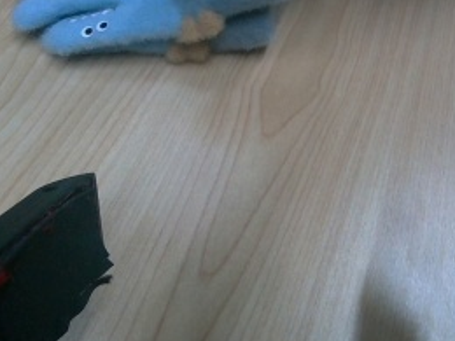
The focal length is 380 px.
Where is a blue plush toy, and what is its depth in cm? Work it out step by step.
Location: (156, 11)
Opposite edges: (14, 14), (270, 14)
Size in the image = 270 - 14 = 256 px
True size ~ 11.6 cm
Depth = focal length * true size / size in the image = 380 * 11.6 / 256 = 17.2 cm
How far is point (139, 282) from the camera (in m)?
0.12
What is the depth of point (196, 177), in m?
0.14
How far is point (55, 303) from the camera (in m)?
0.07
